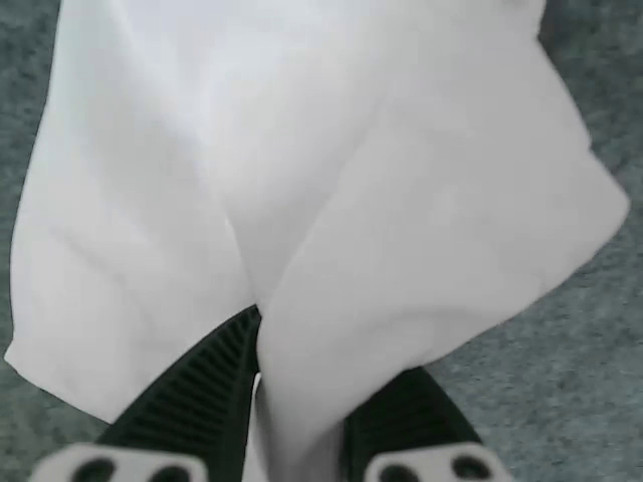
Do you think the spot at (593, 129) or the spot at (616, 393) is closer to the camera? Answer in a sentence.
I'd say the spot at (593, 129).

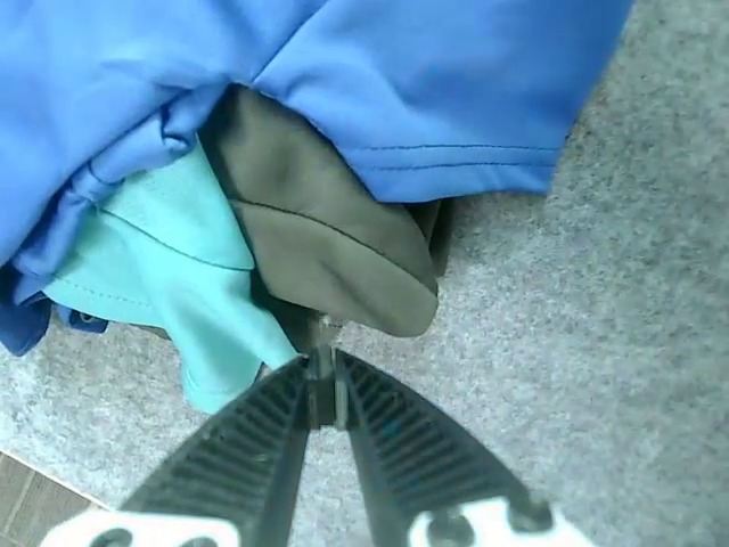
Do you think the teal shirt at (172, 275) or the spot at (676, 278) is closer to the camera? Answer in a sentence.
I'd say the teal shirt at (172, 275).

